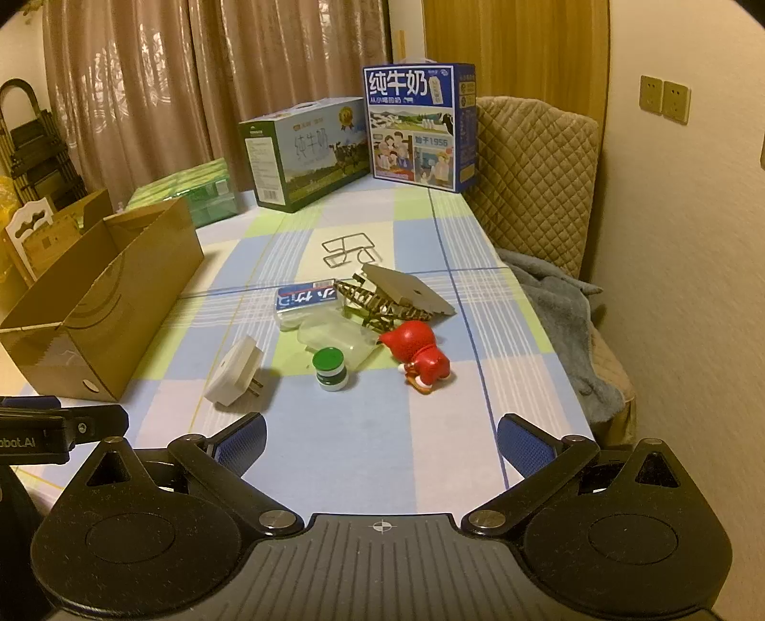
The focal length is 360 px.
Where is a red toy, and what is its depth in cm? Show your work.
Location: (410, 343)
Opposite edges: (399, 326), (436, 380)
Span in pixels = sqrt((436 - 399)^2 + (380 - 326)^2) = 65 px
True span ≈ 6.4 cm
Distance = focal length * true span / span in pixels = 360 * 6.4 / 65 = 35.4 cm
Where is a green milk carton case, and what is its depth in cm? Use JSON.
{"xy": [306, 149], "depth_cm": 65.4}
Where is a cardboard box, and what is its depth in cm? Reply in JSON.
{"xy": [78, 335], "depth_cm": 28.8}
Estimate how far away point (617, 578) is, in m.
0.04
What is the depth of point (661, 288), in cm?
65.2
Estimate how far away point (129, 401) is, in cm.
35.5
